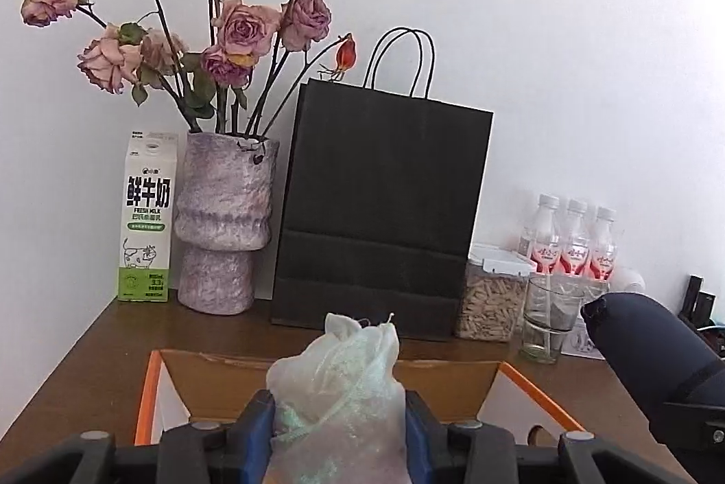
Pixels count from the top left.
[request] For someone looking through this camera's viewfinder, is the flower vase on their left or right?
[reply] Left.
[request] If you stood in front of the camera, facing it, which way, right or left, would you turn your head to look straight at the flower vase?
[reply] Right.
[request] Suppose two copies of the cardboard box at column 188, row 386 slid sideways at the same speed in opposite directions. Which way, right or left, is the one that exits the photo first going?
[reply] Left.
